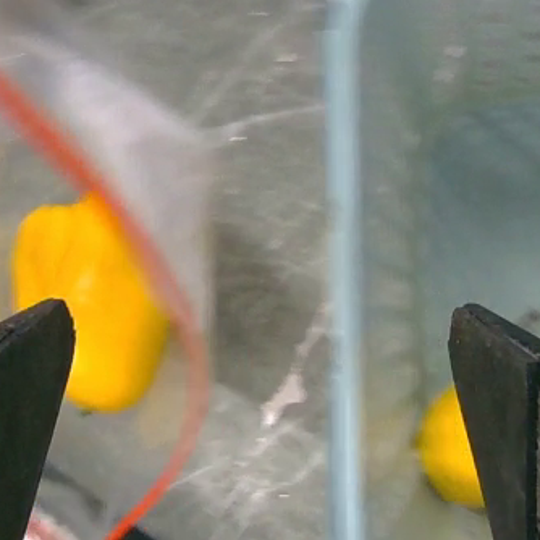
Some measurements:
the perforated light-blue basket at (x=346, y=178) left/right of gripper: right
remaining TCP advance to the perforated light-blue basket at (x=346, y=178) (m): 0.076
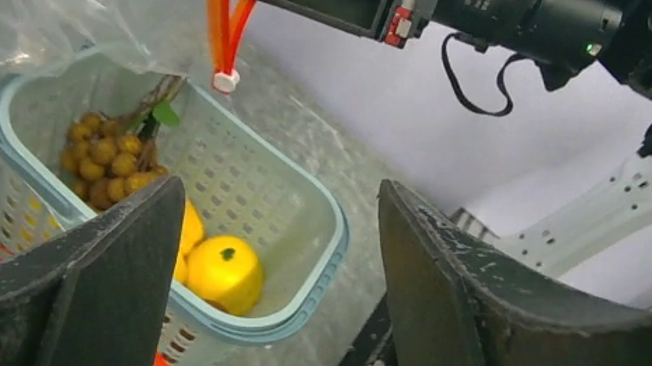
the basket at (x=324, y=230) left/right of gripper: right
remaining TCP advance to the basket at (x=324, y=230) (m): 0.165
